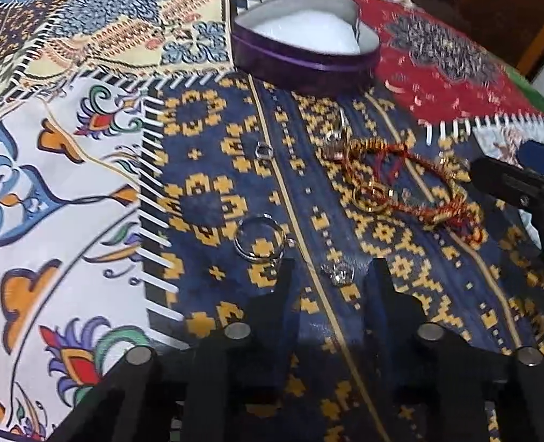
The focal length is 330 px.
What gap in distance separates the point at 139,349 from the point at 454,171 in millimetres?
172

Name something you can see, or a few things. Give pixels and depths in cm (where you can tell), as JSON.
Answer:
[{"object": "patchwork bedspread", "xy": [66, 141], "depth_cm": 14.8}, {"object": "small silver ring", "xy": [339, 273]}]

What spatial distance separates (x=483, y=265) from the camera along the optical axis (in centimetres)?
12.7

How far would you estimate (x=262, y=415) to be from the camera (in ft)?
0.30

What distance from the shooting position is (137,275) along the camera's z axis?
108mm

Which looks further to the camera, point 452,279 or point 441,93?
point 441,93

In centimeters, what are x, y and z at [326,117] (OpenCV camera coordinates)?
(3.1, -6.0, 18.4)

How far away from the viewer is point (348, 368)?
0.11 metres

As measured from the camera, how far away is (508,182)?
4.84 inches

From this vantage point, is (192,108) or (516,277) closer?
(516,277)

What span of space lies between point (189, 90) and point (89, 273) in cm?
13.8

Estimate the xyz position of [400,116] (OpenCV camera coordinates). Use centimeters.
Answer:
(7.6, -6.3, 18.1)

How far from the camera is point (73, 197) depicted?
12.6 cm

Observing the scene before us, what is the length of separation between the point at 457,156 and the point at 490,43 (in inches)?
77.17

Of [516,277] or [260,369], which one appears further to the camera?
[516,277]

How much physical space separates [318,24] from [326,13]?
0.02 m

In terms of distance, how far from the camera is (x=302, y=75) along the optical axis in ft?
0.61

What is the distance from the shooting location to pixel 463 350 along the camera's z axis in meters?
0.07
